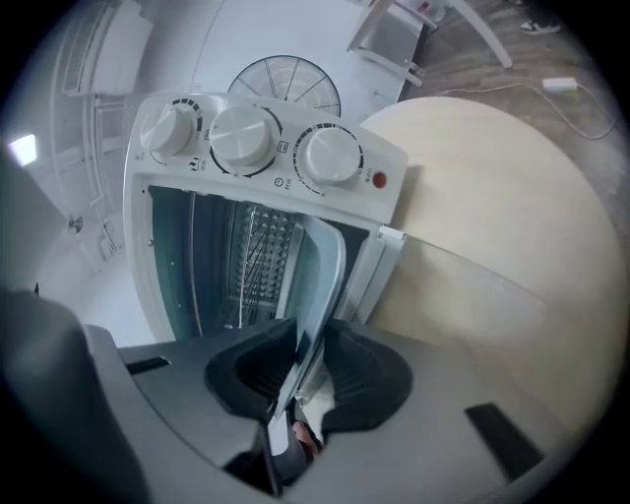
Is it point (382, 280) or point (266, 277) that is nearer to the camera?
point (382, 280)

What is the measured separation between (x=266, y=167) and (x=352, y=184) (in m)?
0.073

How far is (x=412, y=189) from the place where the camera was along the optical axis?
0.126 metres

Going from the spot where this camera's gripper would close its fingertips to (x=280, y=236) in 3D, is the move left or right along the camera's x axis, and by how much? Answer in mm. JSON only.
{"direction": "left", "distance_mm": 76}

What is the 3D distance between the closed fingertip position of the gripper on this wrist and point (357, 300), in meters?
0.060

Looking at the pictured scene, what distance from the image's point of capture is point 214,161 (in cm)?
8.7

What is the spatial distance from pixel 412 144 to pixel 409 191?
0.200 feet

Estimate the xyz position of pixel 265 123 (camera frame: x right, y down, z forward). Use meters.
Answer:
(-0.036, -0.095, 0.090)

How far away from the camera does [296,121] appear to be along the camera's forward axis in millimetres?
103

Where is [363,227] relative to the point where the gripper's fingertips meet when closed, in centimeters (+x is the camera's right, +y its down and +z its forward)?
(5.4, -7.3, 2.5)

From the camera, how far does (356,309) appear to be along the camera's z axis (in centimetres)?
14.0

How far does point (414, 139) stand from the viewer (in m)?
0.124

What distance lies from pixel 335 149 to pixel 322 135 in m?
0.016

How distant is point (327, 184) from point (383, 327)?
0.470 feet

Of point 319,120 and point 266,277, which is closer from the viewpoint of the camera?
point 319,120

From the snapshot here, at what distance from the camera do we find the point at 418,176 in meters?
0.119

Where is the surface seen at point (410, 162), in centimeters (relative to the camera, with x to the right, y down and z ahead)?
(10.6, -9.4, 13.0)

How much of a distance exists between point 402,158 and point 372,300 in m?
0.134

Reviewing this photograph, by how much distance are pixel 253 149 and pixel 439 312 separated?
0.596ft

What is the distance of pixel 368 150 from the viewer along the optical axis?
0.109 meters

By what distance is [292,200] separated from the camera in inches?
4.54

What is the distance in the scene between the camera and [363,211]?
121 millimetres

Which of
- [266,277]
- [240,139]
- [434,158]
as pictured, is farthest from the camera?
[266,277]

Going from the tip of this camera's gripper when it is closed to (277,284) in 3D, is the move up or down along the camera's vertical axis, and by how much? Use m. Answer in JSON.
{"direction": "down", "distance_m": 0.049}

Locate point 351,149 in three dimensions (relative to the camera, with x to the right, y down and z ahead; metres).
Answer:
(0.032, -0.083, 0.107)

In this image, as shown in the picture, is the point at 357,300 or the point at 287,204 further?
the point at 357,300

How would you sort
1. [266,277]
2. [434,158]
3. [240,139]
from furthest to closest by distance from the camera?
[266,277] > [434,158] > [240,139]
